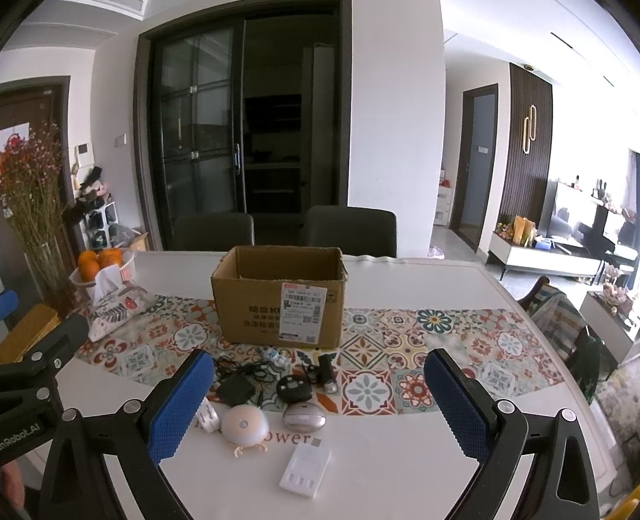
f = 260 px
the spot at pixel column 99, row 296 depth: 0.5 meters
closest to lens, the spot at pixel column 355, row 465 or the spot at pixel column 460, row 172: the spot at pixel column 355, row 465
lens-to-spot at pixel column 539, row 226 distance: 2.3 meters
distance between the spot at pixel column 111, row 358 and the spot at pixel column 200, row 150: 1.6 meters
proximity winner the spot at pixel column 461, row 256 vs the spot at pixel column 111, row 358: the spot at pixel column 111, row 358
